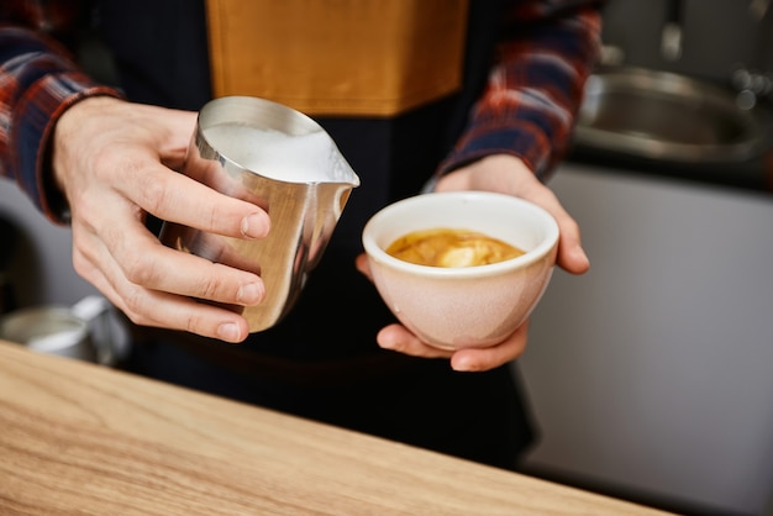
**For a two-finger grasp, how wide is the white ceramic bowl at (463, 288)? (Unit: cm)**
9.1cm

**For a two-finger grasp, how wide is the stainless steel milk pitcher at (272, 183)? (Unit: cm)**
9.2cm

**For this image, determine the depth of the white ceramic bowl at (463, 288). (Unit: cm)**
58.8cm

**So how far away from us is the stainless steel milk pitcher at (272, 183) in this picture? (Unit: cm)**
53.1cm

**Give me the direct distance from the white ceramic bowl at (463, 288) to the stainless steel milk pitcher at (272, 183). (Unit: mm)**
115mm

